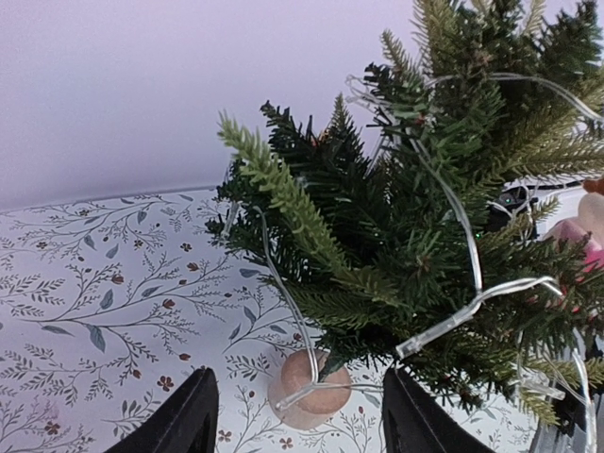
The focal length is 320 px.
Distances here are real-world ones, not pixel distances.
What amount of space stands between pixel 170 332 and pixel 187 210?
0.778ft

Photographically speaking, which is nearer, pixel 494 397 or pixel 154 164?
pixel 494 397

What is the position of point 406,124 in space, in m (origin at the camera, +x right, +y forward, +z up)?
(0.037, 0.104, 0.034)

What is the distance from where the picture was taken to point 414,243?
0.10 m

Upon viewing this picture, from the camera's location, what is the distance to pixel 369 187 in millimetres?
188

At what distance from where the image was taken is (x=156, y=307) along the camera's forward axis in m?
0.35

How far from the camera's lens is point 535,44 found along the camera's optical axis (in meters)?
0.09

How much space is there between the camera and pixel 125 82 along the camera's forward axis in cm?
39.5

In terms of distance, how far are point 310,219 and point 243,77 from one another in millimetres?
476

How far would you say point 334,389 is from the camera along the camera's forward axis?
0.29m

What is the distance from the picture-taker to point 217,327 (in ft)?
1.18

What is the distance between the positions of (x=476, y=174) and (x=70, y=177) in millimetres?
535

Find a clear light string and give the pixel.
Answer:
(444,326)

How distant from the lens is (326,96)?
670mm

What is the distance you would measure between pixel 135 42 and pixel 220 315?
392 millimetres

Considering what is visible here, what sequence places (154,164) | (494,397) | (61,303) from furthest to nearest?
1. (154,164)
2. (494,397)
3. (61,303)

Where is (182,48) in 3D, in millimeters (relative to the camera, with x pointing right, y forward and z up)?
(-177, 418, 263)

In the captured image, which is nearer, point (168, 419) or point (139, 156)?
point (168, 419)
